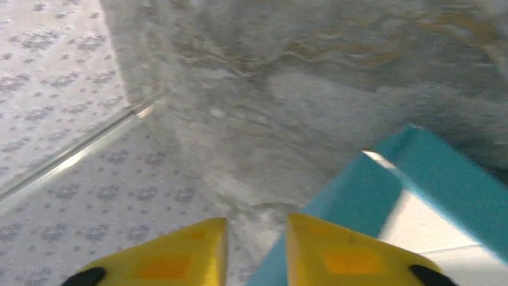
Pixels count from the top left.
Q: Along the direction of approach, how far does the box at <456, 183> lie ahead of the tips?
A: 3.7 cm
Q: Say whether the box at <456, 183> is left of the gripper.
A: no
